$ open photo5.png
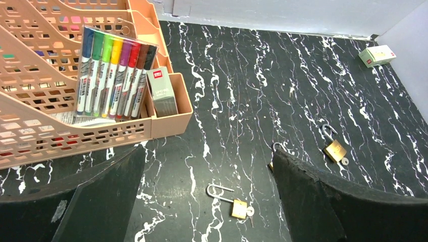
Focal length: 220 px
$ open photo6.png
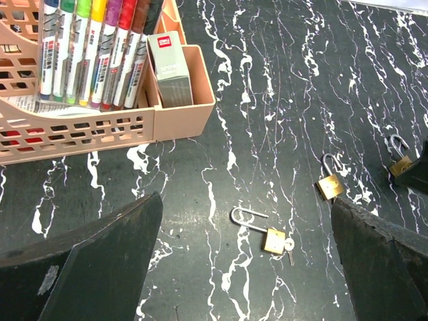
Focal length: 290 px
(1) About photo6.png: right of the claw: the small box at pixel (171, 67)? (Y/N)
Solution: N
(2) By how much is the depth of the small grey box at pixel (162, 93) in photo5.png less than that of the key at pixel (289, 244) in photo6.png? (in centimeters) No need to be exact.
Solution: 8 cm
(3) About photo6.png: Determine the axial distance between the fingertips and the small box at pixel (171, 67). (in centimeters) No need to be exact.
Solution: approx. 17 cm
